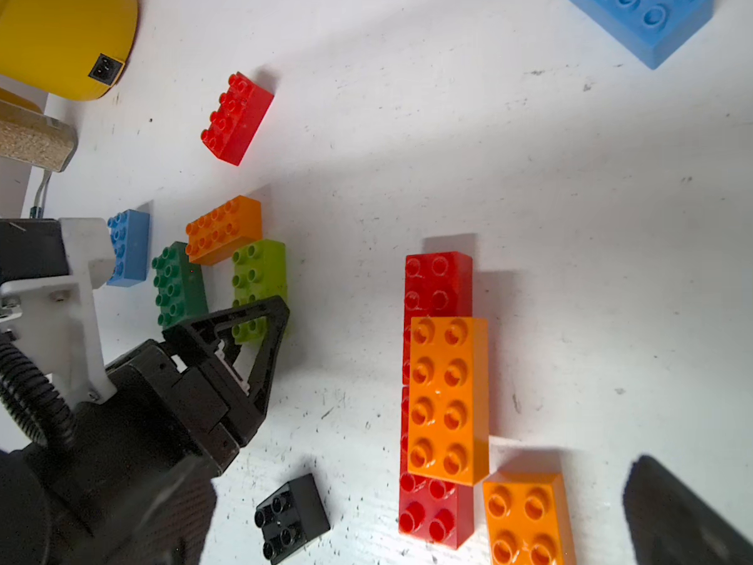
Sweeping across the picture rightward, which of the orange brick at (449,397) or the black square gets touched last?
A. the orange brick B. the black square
A
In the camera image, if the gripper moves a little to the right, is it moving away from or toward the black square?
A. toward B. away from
B
